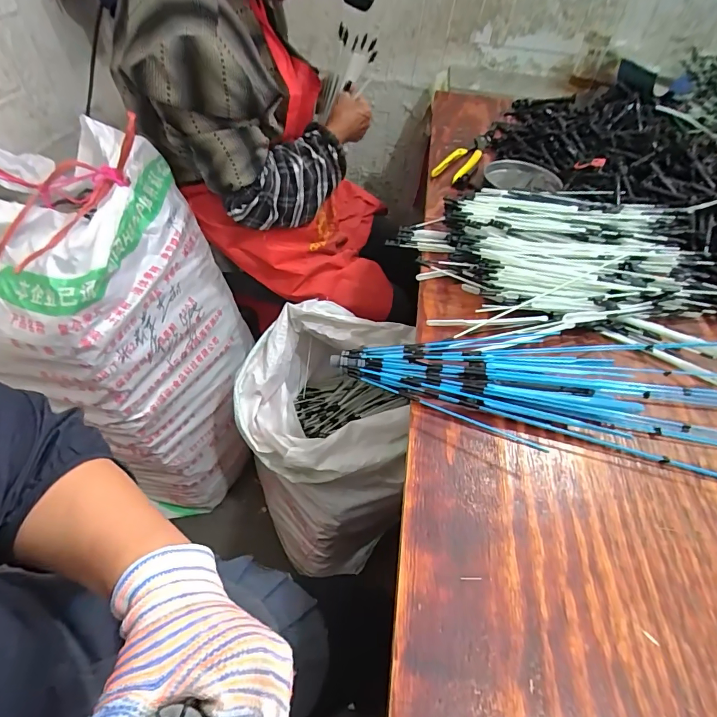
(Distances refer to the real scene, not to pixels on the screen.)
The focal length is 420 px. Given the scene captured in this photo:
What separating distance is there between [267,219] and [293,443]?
390mm

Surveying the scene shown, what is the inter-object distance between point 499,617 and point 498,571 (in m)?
0.032

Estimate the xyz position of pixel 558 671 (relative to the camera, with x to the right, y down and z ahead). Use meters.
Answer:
(0.139, 0.218, 0.293)

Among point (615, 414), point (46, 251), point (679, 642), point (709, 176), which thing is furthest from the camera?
point (709, 176)

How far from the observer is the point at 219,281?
2.690 ft

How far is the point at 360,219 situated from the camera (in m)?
1.015

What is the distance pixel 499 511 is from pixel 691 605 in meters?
0.152

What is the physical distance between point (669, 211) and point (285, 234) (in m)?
0.622

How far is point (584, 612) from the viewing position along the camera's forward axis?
31.7 centimetres

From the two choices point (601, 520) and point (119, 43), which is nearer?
point (601, 520)

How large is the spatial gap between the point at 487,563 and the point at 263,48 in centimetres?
73.2

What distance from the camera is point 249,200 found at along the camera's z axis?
2.312ft

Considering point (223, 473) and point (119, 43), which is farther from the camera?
point (223, 473)

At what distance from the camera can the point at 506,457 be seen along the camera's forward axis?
0.402 metres

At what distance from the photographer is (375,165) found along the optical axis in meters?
1.405

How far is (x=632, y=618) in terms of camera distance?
1.041 feet

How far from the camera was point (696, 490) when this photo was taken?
390mm

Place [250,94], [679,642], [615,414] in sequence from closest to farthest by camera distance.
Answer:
[679,642] → [615,414] → [250,94]

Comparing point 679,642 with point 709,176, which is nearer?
point 679,642

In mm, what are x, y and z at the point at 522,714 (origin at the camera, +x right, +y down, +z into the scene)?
(108, 234, 277)

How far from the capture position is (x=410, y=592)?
322 mm

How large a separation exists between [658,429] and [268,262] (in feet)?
2.179

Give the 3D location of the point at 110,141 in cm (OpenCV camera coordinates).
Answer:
(-34.1, -29.9, 57.9)
